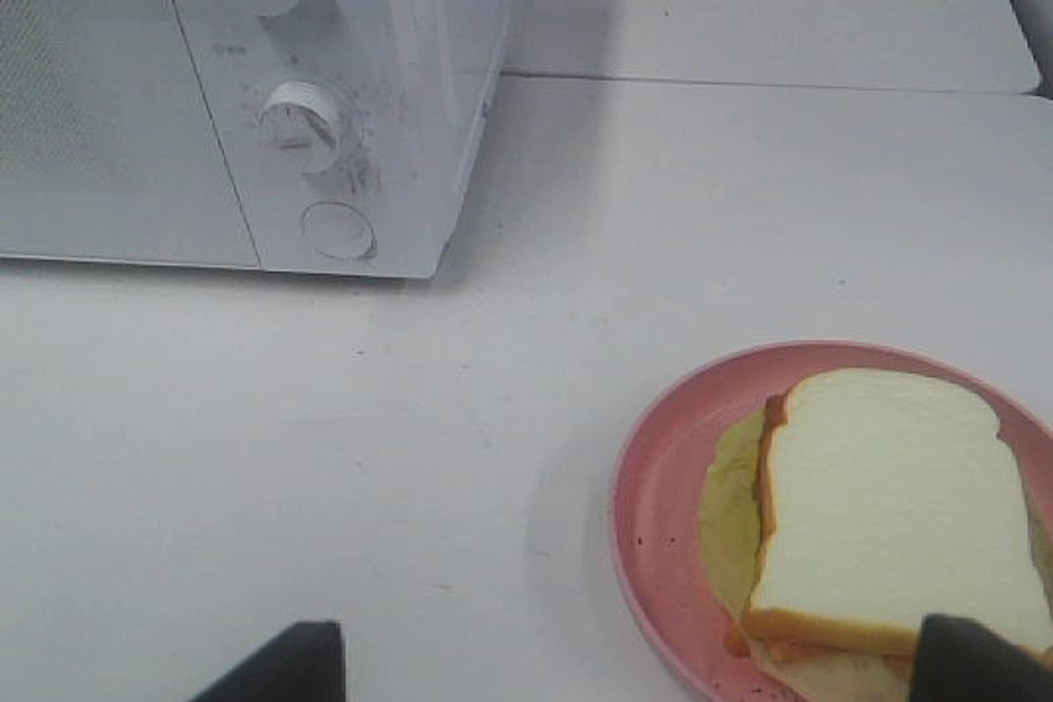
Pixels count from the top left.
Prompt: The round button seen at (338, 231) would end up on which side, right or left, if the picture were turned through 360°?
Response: Left

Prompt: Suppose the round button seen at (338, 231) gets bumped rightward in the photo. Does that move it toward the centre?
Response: Yes

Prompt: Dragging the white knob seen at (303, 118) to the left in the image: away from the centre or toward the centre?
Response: Away from the centre

